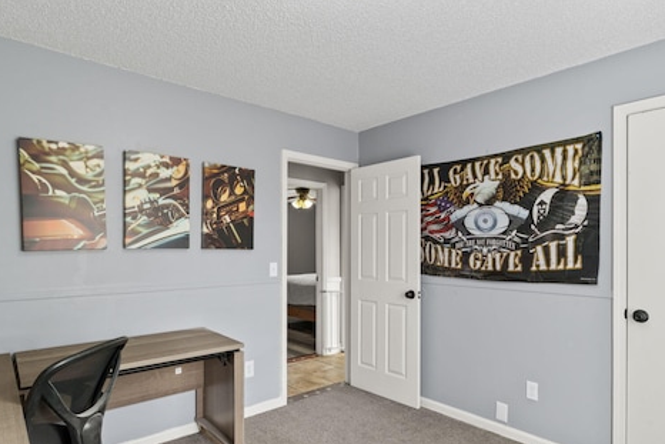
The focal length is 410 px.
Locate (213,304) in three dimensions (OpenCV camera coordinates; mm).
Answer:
(-877, 612, 2990)

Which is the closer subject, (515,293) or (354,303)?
(515,293)

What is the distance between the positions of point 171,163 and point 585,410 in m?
3.06

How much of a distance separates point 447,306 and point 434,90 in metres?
1.62

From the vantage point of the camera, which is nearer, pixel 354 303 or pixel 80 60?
pixel 80 60

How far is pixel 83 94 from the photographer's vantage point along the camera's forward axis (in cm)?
250

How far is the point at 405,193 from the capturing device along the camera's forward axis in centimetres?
344

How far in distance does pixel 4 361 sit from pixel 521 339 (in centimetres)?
303

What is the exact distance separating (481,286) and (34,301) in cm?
286

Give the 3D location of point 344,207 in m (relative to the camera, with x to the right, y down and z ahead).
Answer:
(0.12, -0.13, 4.08)

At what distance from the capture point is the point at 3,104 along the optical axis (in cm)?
225

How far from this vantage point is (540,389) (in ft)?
8.81

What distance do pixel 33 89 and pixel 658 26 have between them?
335 cm

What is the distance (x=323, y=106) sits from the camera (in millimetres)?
3344

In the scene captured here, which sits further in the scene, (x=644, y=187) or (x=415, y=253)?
(x=415, y=253)

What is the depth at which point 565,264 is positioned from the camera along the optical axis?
8.51 feet

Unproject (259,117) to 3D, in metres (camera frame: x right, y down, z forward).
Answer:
(-0.59, -0.82, 3.32)

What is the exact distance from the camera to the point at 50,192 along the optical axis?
2.33 meters

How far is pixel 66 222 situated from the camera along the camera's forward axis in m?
2.38

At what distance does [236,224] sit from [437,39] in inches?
72.2

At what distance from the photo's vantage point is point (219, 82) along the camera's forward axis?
113 inches

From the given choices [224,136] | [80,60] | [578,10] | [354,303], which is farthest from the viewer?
[354,303]

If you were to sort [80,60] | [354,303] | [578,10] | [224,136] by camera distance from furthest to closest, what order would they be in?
[354,303] > [224,136] > [80,60] > [578,10]
